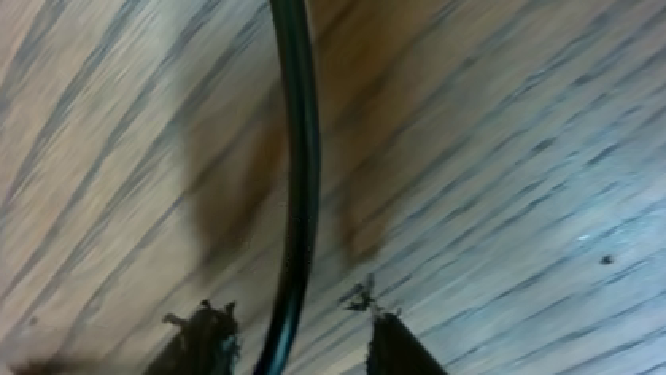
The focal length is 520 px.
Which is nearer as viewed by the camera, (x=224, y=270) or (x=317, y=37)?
(x=317, y=37)

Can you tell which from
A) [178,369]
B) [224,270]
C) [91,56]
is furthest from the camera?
[224,270]

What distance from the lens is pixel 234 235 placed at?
4.33 inches

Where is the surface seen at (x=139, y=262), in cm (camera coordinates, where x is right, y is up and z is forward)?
(-4.4, -1.7, 11.6)

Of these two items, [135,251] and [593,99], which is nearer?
[593,99]

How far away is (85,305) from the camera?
0.12 metres

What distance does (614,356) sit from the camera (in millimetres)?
115

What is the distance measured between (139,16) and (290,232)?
50 millimetres

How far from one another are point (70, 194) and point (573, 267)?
0.346ft

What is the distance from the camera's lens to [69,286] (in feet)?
0.40

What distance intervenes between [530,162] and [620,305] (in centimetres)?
3.8

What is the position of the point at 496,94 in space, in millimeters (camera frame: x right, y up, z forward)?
(28, 16, 90)

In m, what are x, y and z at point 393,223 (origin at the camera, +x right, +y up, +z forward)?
(0.012, -0.007, 0.105)

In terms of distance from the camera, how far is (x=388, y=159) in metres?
0.10

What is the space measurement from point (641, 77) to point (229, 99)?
0.234 ft

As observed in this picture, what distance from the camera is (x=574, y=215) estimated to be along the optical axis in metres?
0.10

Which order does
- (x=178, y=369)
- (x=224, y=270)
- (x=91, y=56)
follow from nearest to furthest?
(x=178, y=369)
(x=91, y=56)
(x=224, y=270)

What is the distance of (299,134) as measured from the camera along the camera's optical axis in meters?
0.09

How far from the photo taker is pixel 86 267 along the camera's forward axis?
0.390ft

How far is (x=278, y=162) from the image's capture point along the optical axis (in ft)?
0.33

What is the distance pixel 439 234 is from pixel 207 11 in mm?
61
